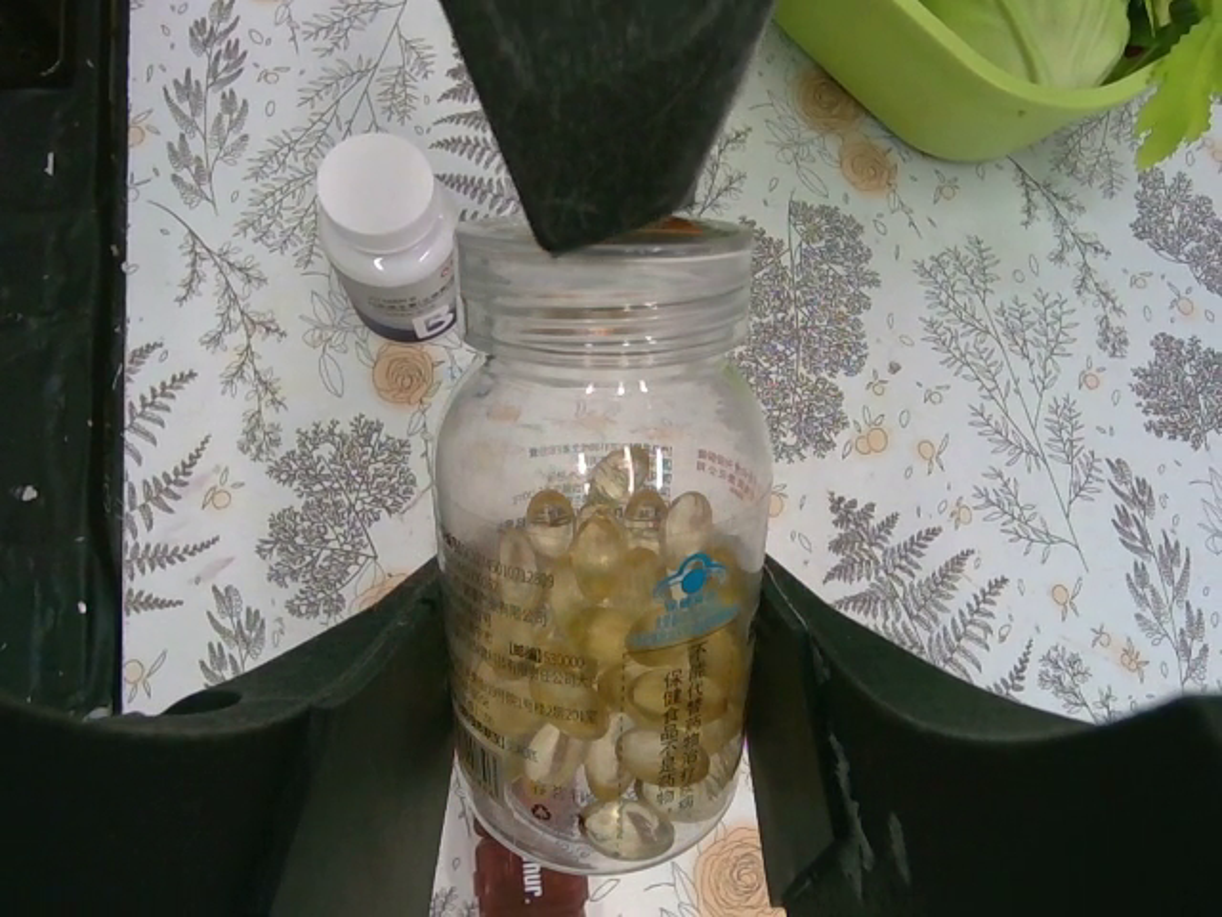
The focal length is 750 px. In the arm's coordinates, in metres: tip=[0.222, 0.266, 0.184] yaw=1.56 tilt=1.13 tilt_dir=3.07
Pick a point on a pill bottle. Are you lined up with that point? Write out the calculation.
Pill bottle: pixel (604, 463)
Going straight down, the gripper lands at: (604, 563)
Error right in the picture ≈ -0.007 m
Error up in the picture ≈ 0.005 m
Picture right, in the arm's axes = (cos(yaw), sin(yaw)) = (cos(1.56), sin(1.56)) = (0.011, 1.000)
Picture up, in the arm's axes = (-sin(yaw), cos(yaw)) = (-1.000, 0.011)
Move = error right · picture right + error up · picture up = -0.007 · (0.011, 1.000) + 0.005 · (-1.000, 0.011) = (-0.005, -0.007) m
New position = tip + move = (0.222, 0.266) + (-0.005, -0.007) = (0.217, 0.259) m
Length of the move = √((-0.005)² + (-0.007)²) = 0.009 m
Lined up (within 0.02 m)? 0.009 < 0.02, so yes
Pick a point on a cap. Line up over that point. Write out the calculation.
Cap: pixel (375, 180)
Going straight down, the gripper lands at: (604, 563)
Error right in the picture ≈ -0.068 m
Error up in the picture ≈ 0.136 m
Picture right, in the arm's axes = (cos(yaw), sin(yaw)) = (cos(1.56), sin(1.56)) = (0.011, 1.000)
Picture up, in the arm's axes = (-sin(yaw), cos(yaw)) = (-1.000, 0.011)
Move = error right · picture right + error up · picture up = -0.068 · (0.011, 1.000) + 0.136 · (-1.000, 0.011) = (-0.137, -0.067) m
New position = tip + move = (0.222, 0.266) + (-0.137, -0.067) = (0.085, 0.199) m
Length of the move = √((-0.137)² + (-0.067)²) = 0.153 m
Lined up already (within 0.02 m)? 0.153 ≥ 0.02, so no
